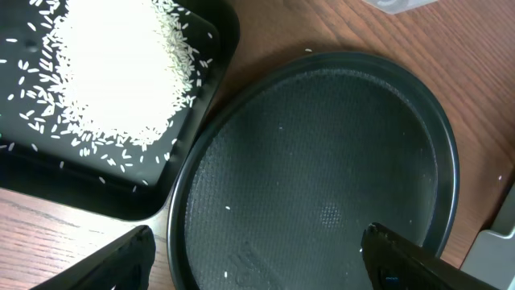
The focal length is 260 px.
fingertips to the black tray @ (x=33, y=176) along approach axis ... 99 mm
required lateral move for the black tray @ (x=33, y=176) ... left
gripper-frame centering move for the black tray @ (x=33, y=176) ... 176 mm left, then 39 mm down
